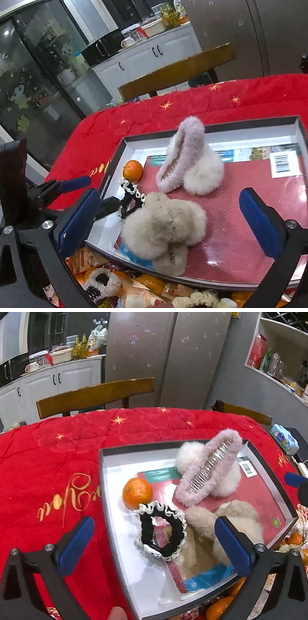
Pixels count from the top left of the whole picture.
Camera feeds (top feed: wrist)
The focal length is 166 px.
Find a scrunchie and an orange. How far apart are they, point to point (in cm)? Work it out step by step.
Scrunchie: pixel (131, 195), depth ≈ 22.6 cm
Orange: pixel (132, 170), depth ≈ 25.8 cm
Gap across the image ≈ 3.1 cm
Depth gap = 25.8 - 22.6 = 3.2 cm
Distance = √(gap across the image² + depth gap²) = √(3.1² + 3.2²) = 4.5 cm
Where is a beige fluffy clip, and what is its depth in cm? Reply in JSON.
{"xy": [164, 227], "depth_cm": 14.1}
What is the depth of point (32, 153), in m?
1.162
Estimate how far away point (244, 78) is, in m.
1.028
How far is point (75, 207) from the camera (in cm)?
7.8
